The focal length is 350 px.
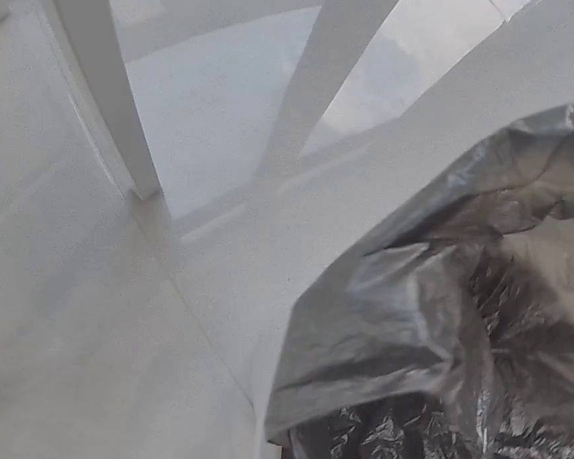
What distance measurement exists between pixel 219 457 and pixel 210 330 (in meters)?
0.140

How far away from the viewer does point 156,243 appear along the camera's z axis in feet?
1.190

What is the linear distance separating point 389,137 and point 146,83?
1.027 feet

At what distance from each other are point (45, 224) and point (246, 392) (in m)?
0.286

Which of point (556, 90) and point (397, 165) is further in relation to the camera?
point (556, 90)

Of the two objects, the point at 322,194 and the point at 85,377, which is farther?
the point at 322,194

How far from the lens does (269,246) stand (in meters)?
0.390

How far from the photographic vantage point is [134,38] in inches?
16.31

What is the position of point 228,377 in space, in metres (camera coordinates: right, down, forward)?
(-0.065, 0.155, 0.344)

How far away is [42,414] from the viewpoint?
290mm

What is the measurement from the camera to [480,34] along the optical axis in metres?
0.576

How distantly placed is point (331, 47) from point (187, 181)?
0.279 m

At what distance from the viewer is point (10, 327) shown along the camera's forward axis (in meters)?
0.305

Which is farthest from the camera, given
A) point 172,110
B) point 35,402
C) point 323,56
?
point 323,56

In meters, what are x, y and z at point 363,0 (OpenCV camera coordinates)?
(0.112, -0.376, 0.516)

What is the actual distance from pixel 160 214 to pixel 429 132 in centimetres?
37.7

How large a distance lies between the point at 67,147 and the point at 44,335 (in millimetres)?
206

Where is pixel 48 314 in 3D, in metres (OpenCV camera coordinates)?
(-0.252, 0.076, 0.319)

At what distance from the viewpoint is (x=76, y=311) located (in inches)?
12.87

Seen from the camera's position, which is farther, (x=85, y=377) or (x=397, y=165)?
(x=397, y=165)

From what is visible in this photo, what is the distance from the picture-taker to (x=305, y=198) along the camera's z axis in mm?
413

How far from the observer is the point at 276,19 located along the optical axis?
0.466 metres

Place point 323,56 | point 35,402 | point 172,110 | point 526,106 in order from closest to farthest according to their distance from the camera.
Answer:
point 35,402 < point 172,110 < point 323,56 < point 526,106
